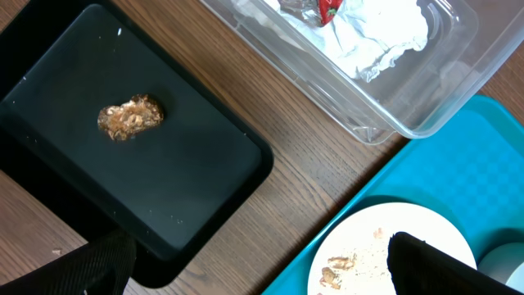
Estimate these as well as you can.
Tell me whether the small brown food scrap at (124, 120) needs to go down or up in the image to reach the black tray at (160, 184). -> down
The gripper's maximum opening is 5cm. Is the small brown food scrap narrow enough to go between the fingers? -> yes
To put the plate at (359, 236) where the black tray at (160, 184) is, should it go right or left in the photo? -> left
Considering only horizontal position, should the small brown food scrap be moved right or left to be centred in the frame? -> right
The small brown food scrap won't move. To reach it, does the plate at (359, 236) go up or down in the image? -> up
